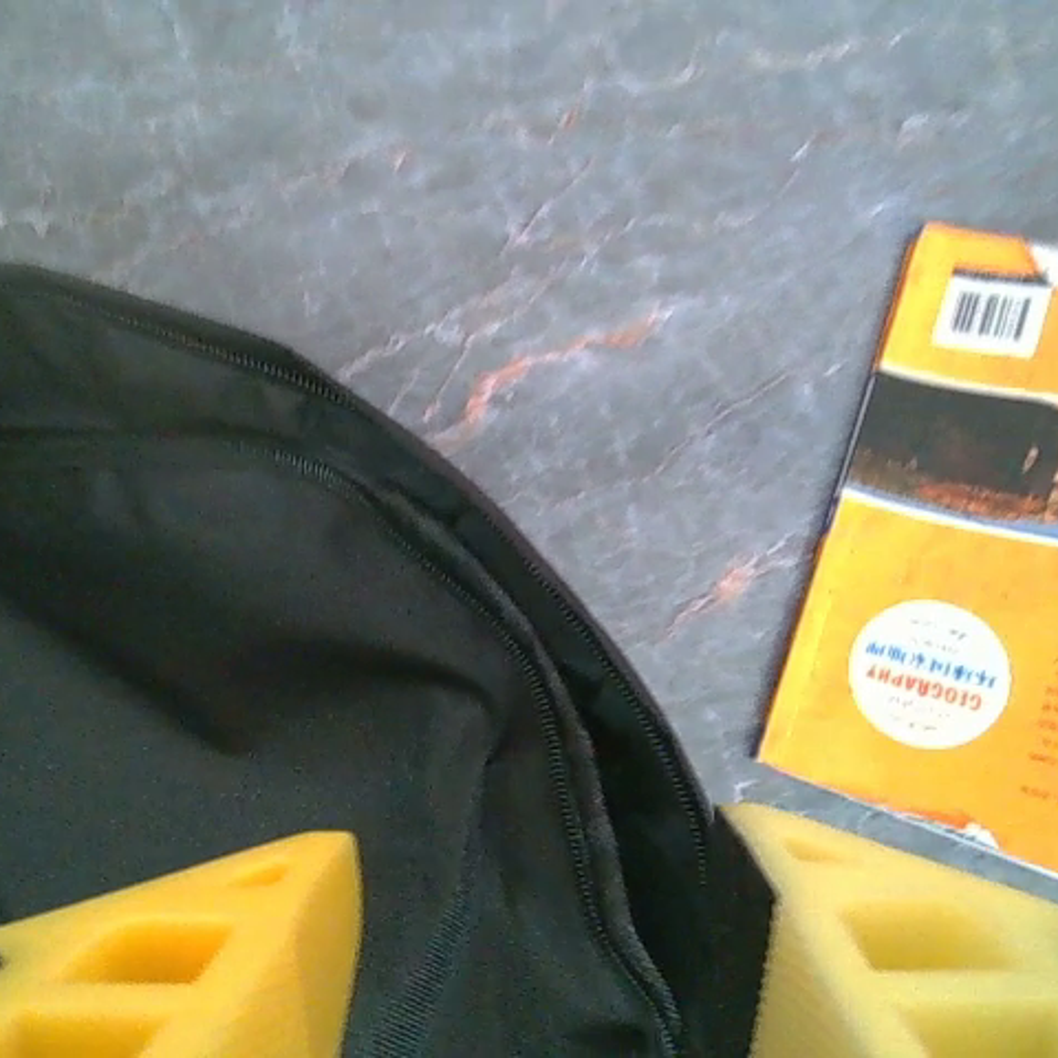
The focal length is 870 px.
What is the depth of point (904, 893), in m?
0.07
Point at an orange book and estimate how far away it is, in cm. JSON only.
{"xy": [1017, 640], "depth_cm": 28.8}
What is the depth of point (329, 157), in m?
0.32
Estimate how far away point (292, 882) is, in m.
0.08
